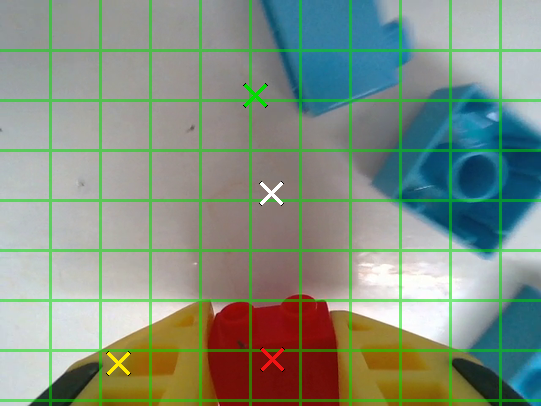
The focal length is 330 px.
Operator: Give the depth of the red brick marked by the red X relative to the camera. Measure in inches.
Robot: 2.9
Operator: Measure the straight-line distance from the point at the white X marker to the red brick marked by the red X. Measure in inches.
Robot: 1.9
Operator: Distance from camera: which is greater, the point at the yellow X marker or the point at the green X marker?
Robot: point at the green X marker
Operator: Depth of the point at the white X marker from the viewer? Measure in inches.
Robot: 4.1
